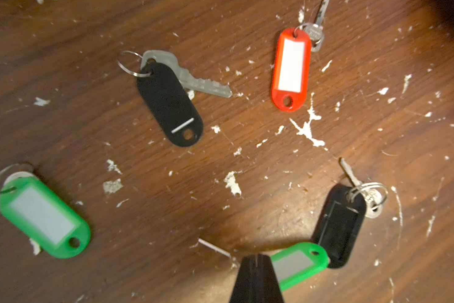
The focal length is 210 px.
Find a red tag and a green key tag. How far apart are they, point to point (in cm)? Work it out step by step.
Red tag: pixel (292, 54), depth ≈ 12.8 cm
Green key tag: pixel (299, 262), depth ≈ 11.7 cm
Gap across the image ≈ 11.4 cm
Depth gap = 12.8 − 11.7 = 1.1 cm
Straight-line distance = √(gap across the image² + depth gap²) = √(11.4² + 1.1²) = 11.5 cm
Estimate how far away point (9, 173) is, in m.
0.110
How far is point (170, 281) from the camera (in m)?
0.121
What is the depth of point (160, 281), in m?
0.121
